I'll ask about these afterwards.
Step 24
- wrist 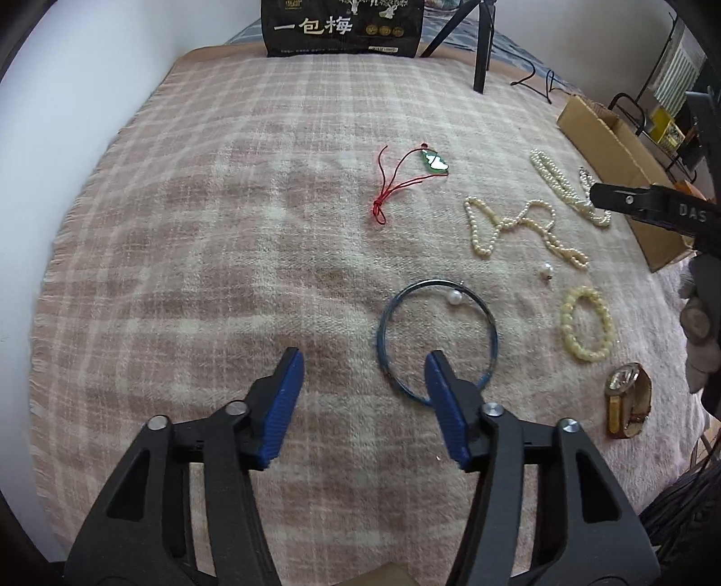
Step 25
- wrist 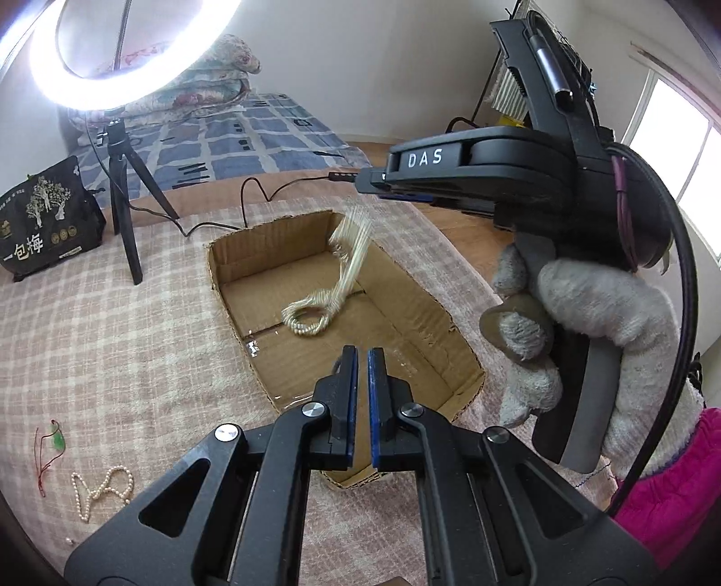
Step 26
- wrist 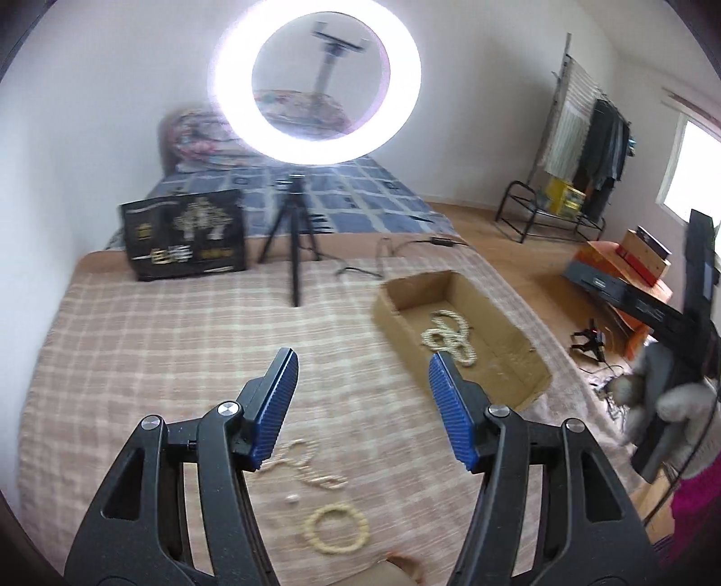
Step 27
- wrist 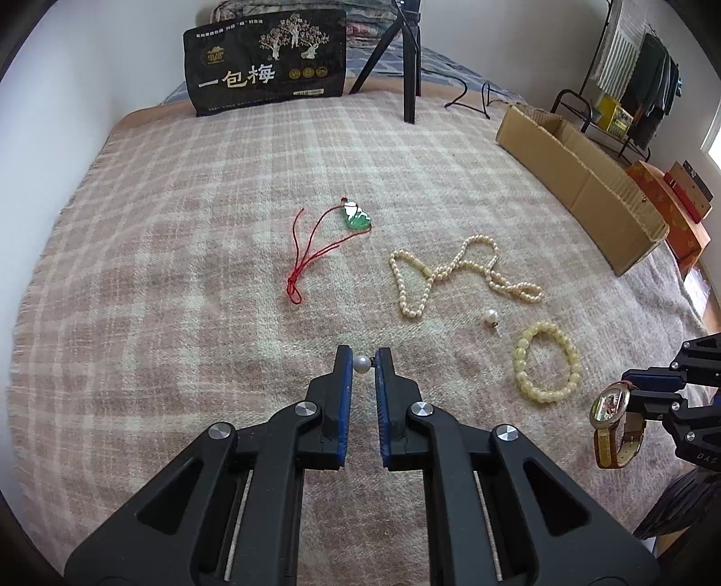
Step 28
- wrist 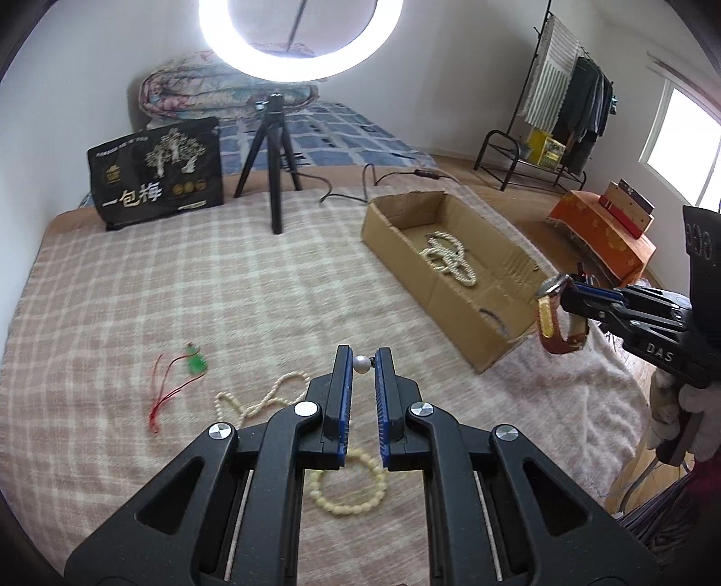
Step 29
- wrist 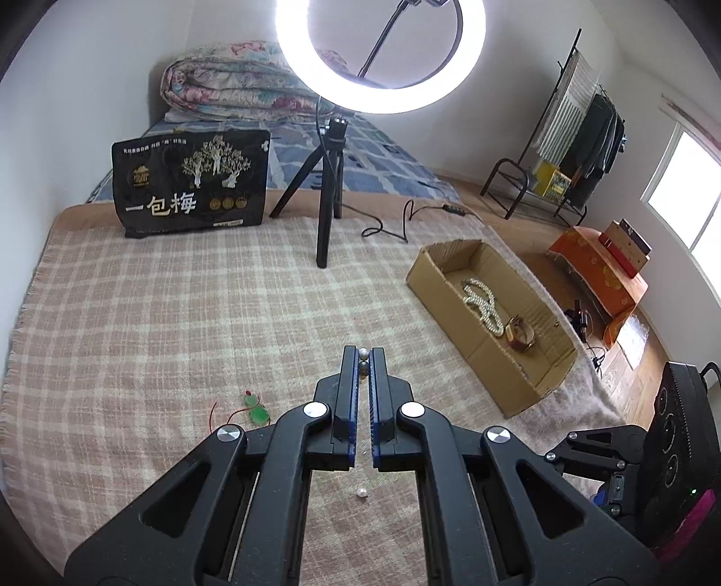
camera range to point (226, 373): 237 mm
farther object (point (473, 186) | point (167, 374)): Point (473, 186)
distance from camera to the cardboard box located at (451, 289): 327 mm
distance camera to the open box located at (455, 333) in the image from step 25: 252 mm
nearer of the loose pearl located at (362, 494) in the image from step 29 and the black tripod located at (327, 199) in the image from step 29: The loose pearl
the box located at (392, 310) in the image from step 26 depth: 364 mm
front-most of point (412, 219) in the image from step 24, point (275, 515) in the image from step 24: Point (275, 515) in the image from step 24
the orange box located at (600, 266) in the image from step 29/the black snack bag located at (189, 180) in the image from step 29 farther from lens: The orange box
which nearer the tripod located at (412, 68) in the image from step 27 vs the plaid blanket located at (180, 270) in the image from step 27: The plaid blanket
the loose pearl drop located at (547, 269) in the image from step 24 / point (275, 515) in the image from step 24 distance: 224 mm
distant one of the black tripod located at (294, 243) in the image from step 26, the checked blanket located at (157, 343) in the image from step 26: The black tripod
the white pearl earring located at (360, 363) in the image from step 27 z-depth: 120 mm
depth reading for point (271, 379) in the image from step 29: 250 mm
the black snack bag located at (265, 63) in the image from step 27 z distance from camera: 279 mm
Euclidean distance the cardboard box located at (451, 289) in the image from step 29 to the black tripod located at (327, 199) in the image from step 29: 199 mm
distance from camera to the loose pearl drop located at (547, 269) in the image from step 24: 163 mm
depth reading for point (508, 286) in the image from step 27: 181 mm
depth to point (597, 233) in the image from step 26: 2241 mm
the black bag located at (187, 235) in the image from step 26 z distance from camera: 395 mm
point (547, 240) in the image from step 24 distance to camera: 179 mm
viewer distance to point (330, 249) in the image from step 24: 158 mm
